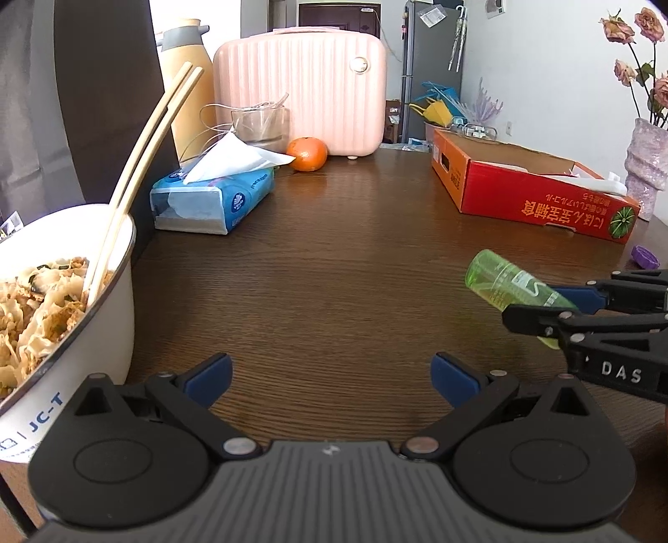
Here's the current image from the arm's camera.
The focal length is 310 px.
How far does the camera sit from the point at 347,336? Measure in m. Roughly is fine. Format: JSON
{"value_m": 0.20}
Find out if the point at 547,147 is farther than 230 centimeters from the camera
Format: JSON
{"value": false}
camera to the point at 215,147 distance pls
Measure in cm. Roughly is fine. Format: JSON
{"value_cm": 27}
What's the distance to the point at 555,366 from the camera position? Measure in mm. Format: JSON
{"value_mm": 174}
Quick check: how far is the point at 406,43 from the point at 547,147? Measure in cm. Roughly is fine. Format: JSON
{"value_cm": 195}
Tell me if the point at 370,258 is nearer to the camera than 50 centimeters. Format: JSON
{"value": true}
